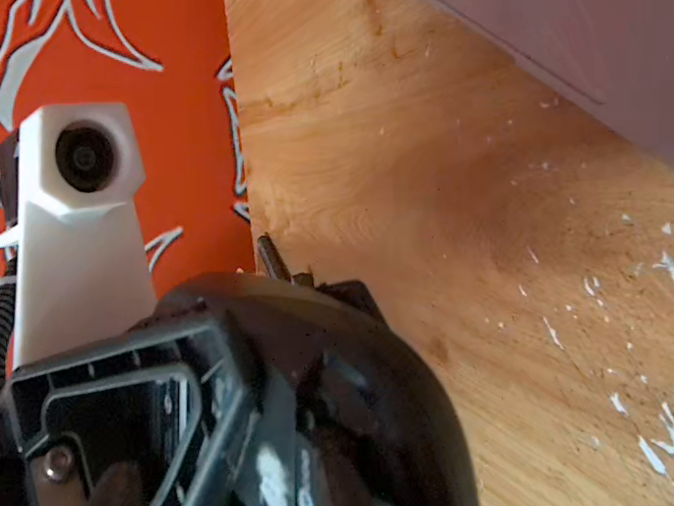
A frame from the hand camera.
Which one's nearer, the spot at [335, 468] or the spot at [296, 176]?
The spot at [335, 468].
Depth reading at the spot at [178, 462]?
132 mm.
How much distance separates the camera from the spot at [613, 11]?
204 mm.
